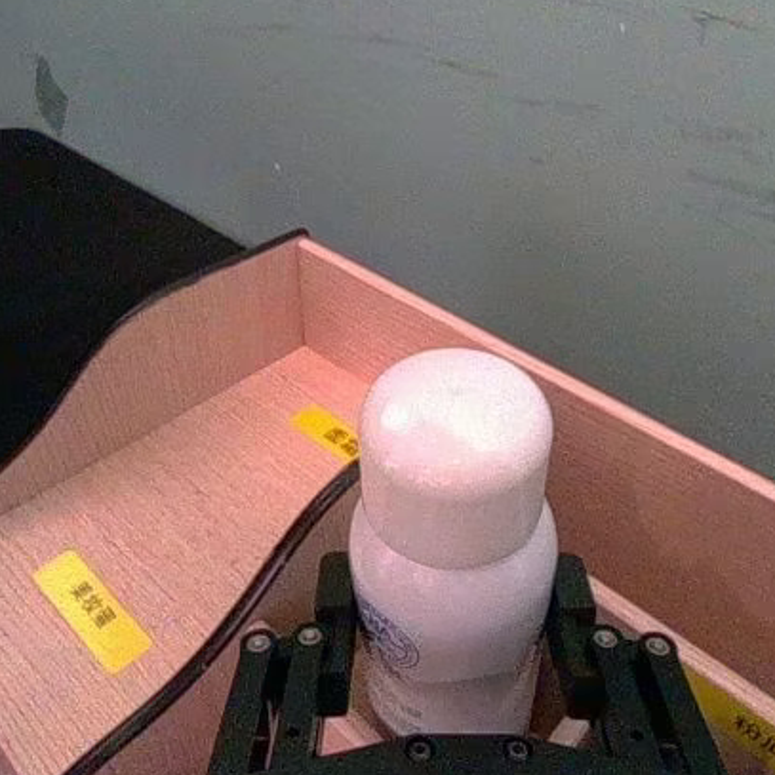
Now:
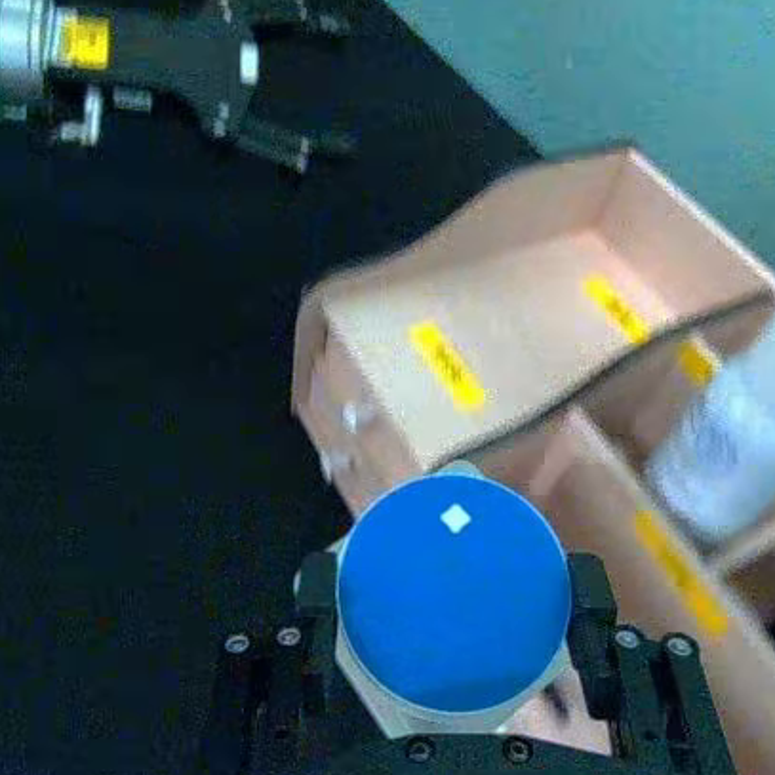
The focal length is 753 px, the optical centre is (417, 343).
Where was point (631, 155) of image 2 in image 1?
[302, 244]
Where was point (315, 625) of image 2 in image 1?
on the gripper
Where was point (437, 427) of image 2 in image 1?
[69, 723]
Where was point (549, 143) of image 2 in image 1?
hidden
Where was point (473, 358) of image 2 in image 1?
[134, 585]
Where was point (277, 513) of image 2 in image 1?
out of view
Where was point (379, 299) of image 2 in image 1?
out of view
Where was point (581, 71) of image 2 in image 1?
[289, 169]
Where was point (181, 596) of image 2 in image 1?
out of view
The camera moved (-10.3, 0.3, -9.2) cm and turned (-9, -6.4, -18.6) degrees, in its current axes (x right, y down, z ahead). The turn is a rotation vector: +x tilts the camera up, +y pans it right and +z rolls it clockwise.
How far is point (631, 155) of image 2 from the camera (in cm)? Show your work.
Same point in image 1: (302, 244)
Lens distortion: small
With the camera's turn undone = (302, 244) rotated by (9, 6.4, 18.6) degrees = (441, 104)
Shift in x = 441 - 631 = -190 px
Pixels from centre = 441 - 417 = 24 px
Depth = (focal length * move right - pixels from centre * move ahead) / shift = (753 * (-10.3) - 24 * (-9.2)) / (-190) = (-7755.9 - (-220.8)) / (-190) = -7535.1 / (-190) = 39.7 cm
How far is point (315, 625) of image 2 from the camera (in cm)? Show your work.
Same point in image 1: it moves with the camera, so can't triangulate
Depth by eye: about 14.3 cm
